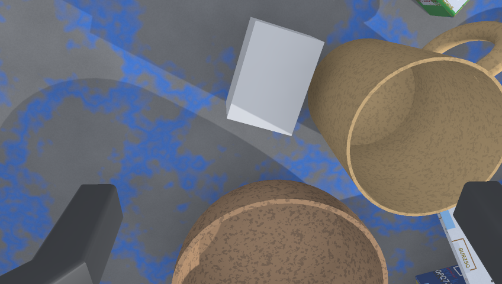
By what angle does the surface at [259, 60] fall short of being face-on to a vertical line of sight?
0°
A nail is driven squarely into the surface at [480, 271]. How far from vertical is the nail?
41°
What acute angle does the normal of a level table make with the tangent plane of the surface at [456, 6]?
90°
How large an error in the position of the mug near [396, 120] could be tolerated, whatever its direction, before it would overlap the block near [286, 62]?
0.4 in
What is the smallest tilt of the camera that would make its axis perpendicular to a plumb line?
70°
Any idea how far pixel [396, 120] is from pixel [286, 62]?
4.0 in
